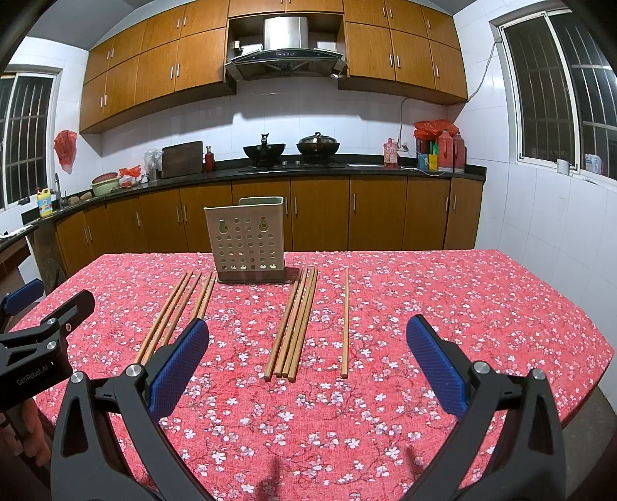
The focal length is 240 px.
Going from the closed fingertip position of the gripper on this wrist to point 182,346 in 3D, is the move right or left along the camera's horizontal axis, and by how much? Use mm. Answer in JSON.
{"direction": "left", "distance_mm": 54}

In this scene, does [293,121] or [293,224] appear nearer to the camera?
[293,224]

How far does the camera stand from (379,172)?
1457 mm

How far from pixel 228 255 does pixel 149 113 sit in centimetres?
225.6

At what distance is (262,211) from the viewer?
37.1cm

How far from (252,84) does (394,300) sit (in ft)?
6.853

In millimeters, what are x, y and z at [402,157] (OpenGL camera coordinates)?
(871, 855, -1954)

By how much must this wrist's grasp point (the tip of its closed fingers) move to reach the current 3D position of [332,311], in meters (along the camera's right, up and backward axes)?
(0.034, -0.054, -0.211)

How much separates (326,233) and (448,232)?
979 mm

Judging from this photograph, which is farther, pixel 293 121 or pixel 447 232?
pixel 293 121

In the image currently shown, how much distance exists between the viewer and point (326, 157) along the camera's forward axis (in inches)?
64.48

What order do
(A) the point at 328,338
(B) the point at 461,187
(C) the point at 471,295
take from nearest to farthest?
(A) the point at 328,338 < (C) the point at 471,295 < (B) the point at 461,187

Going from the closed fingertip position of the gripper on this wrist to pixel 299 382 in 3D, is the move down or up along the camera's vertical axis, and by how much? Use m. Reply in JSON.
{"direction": "down", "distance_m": 0.103}

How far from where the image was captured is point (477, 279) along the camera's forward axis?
0.404 m

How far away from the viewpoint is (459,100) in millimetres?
1504

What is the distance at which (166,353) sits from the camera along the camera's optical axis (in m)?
0.077

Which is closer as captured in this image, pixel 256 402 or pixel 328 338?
pixel 256 402

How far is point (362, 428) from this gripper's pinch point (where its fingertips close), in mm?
140

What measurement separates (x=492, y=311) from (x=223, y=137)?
212.7 centimetres

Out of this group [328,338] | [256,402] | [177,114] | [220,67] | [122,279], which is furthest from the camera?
[177,114]

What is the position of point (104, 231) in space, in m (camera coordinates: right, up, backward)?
(-1.614, 0.149, -1.370)

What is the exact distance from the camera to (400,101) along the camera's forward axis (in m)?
1.764

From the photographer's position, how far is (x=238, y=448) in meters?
0.146

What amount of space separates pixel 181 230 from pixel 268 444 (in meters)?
1.630

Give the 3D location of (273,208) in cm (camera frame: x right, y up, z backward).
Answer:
(-5.4, 6.6, -37.0)

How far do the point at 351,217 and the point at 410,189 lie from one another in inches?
18.42

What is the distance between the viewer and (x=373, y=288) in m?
0.402
